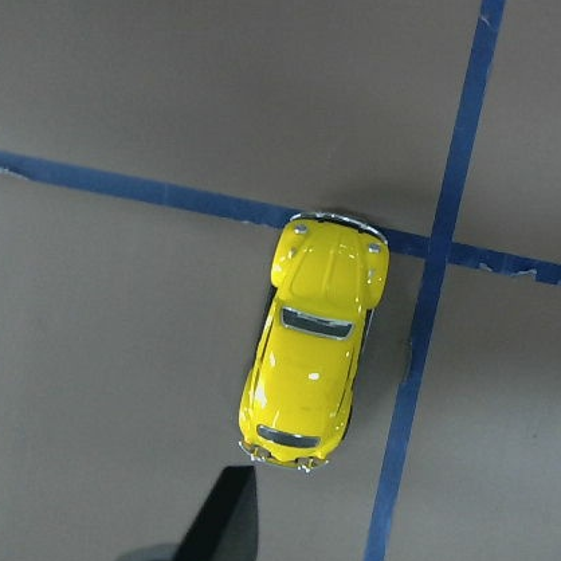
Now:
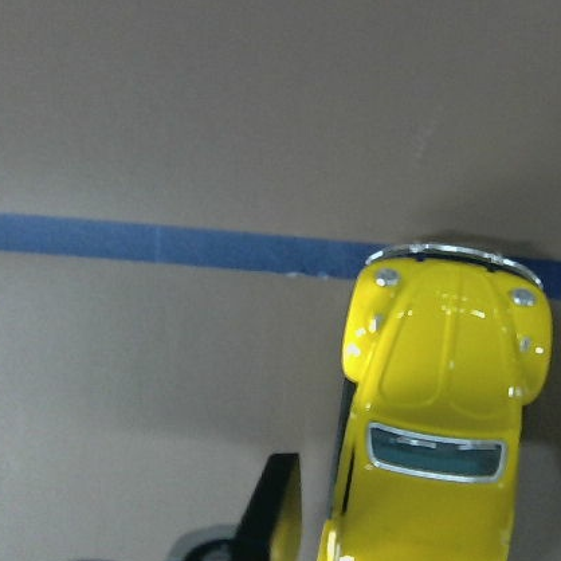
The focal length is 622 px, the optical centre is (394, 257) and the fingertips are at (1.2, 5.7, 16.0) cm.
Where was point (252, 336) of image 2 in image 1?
[217, 256]
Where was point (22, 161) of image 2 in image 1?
[84, 134]
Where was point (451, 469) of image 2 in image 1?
[323, 332]
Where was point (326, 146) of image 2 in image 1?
[273, 148]
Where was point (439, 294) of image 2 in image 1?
[328, 241]
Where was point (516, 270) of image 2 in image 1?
[373, 233]
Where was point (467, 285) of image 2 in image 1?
[344, 238]
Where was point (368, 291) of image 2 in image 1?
[289, 236]
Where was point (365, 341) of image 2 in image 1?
[284, 263]
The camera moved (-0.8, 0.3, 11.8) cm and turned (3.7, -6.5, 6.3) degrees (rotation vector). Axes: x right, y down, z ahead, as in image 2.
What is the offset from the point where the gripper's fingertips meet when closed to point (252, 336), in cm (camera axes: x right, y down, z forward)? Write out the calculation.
In image 1: (217, 256)
Lens distortion: small
Without the rotation = (217, 256) rotated by (-3.7, 6.5, -6.3) degrees = (294, 311)
Disparity in x = 294 - 252 = 42 px
Pixels from centre = 294 - 394 = -100 px
Depth = (focal length × move right - pixels from centre × move ahead) / disparity = (622 × (-0.8) - (-100) × 11.8) / 42 = (-497.6 - (-1180)) / 42 = 682.4 / 42 = 16.2 cm
Right of the camera = (x - centre x) × depth / focal length = (252 - 394) × 16.2 / 622 = -3.7 cm
Down from the camera = (y - centre y) × depth / focal length = (336 - 257) × 16.2 / 622 = 2.1 cm
Offset = (right, down, depth) - fingertips = (-3.7, 2.1, 16.2) - (1.2, 5.7, 16.0) = (-4.9, -3.6, 0.2) cm
Would the fingertips close on that exact spot? no
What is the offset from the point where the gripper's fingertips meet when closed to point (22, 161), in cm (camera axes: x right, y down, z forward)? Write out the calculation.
In image 1: (84, 134)
Lens distortion: small
Without the rotation = (84, 134) rotated by (-3.7, 6.5, -6.3) degrees = (161, 209)
Disparity in x = 161 - 22 = 139 px
Pixels from centre = 161 - 394 = -233 px
Depth = (focal length × move right - pixels from centre × move ahead) / disparity = (622 × (-0.8) - (-233) × 11.8) / 139 = (-497.6 - (-2749.4)) / 139 = 2251.8 / 139 = 16.2 cm
Right of the camera = (x - centre x) × depth / focal length = (22 - 394) × 16.2 / 622 = -9.7 cm
Down from the camera = (y - centre y) × depth / focal length = (161 - 257) × 16.2 / 622 = -2.5 cm
Offset = (right, down, depth) - fingertips = (-9.7, -2.5, 16.2) - (1.2, 5.7, 16.0) = (-10.9, -8.2, 0.2) cm
Would the fingertips close on that exact spot? no
